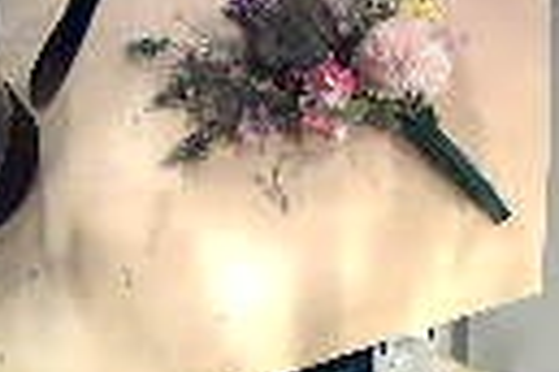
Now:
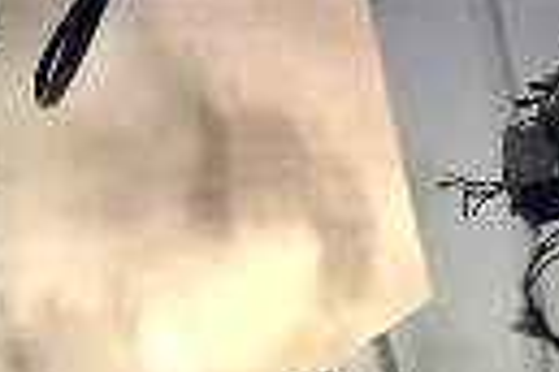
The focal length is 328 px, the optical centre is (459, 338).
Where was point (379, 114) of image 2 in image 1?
[538, 104]
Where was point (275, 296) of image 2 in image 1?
[412, 235]
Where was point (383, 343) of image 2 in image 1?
[461, 330]
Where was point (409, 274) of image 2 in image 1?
[524, 262]
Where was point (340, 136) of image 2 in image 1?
[503, 111]
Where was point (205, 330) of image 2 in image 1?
[340, 241]
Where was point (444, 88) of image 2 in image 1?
out of view
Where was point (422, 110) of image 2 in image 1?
out of view
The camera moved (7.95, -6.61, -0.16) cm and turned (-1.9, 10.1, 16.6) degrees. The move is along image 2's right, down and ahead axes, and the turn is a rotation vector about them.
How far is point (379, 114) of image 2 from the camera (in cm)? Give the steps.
Match in image 1: (538, 104)
Lens distortion: too large to triangulate
Depth by eye: about 59.1 cm
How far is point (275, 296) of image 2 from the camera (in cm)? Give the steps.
Match in image 1: (412, 235)
Lens distortion: too large to triangulate
Depth by eye: about 43.9 cm
